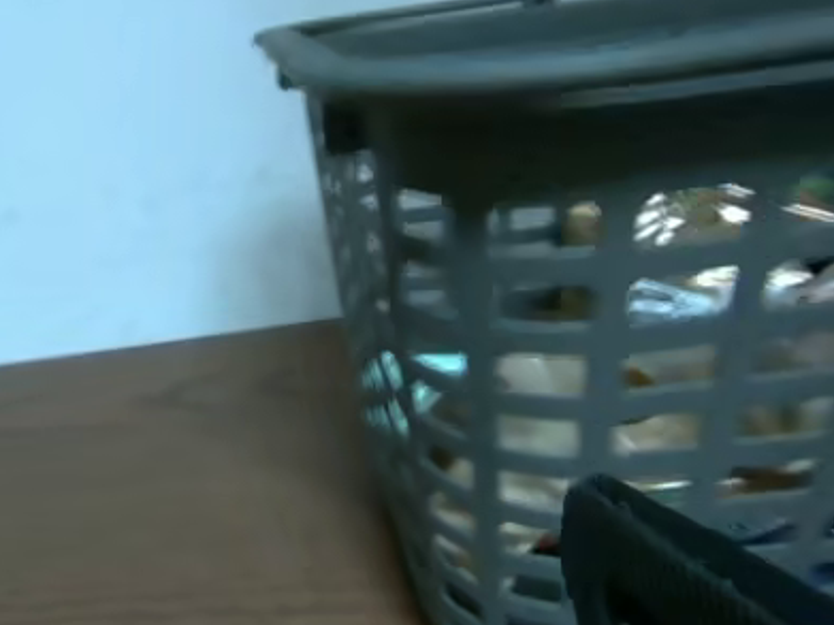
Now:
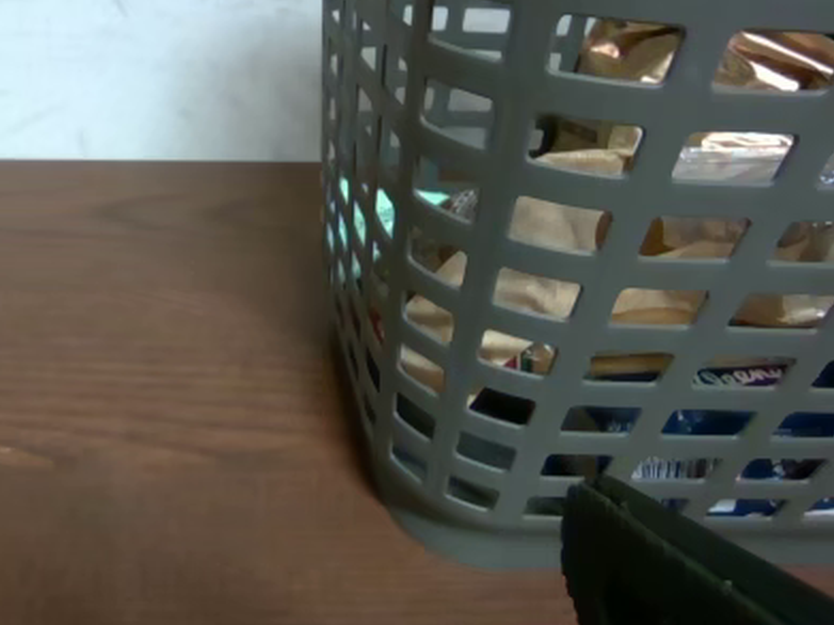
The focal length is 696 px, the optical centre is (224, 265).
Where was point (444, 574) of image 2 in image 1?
out of view
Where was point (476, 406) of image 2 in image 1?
[514, 589]
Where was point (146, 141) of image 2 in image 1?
[191, 321]
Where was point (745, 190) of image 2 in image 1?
[691, 392]
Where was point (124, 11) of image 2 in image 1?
[156, 213]
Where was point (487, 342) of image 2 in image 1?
[508, 532]
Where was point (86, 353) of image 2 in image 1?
[158, 549]
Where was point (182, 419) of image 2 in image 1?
[254, 608]
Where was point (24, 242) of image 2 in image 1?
[91, 439]
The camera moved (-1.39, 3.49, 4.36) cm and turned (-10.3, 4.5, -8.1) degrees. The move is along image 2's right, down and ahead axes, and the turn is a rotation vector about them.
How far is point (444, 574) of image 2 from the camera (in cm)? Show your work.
Match in image 1: out of view, so can't triangulate
Depth ~ 27.7 cm
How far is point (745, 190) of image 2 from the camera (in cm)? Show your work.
Match in image 1: (691, 392)
Lens distortion: small
With the camera's turn undone = (691, 392) rotated by (10.3, -4.5, 8.1) degrees = (594, 319)
Disparity in x = 594 - 745 = -151 px
Pixels from centre = 594 - 224 = 370 px
Depth = (focal length * move right - pixels from centre * move ahead) / disparity = (696 * (-1.39) - 370 * 4.36) / (-151) = (-967.44 - 1613.2) / (-151) = -2580.64 / (-151) = 17.1 cm
